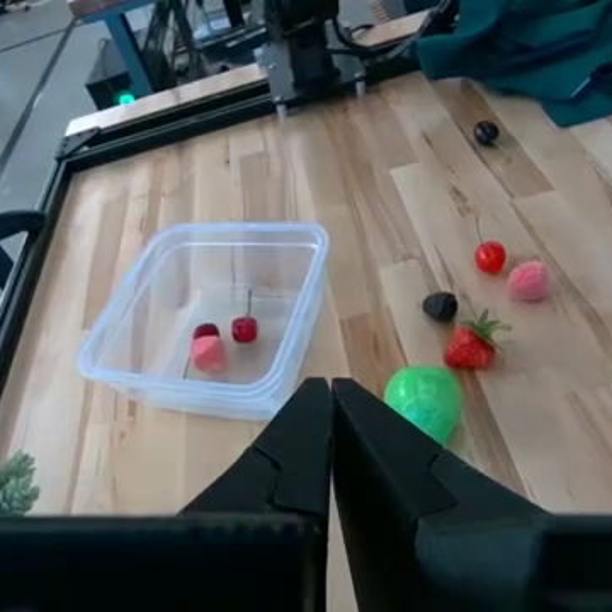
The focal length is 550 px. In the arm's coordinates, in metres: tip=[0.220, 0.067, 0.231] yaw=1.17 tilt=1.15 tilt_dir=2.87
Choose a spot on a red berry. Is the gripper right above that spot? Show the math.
Red berry: at (243, 325)
Spot straight below the gripper: below the image
Gap right in the image ≈ -0.113 m
Gap up in the image ≈ 0.255 m
Image right, in the arm's axes = (cos(yaw), sin(yaw)) = (cos(1.17), sin(1.17)) = (0.390, 0.921)
Image up, in the arm's axes = (-sin(yaw), cos(yaw)) = (-0.921, 0.390)
Move = gap right × image right + gap up × image up = -0.113 × (0.390, 0.921) + 0.255 × (-0.921, 0.390) = (-0.279, -0.005) m
Target = tip + move = (0.220, 0.067) + (-0.279, -0.005) = (-0.059, 0.062) m
Distance to move = √((-0.279)² + (-0.005)²) = 0.279 m
Lined up (within 0.02 m)? 0.279 ≥ 0.02, so no
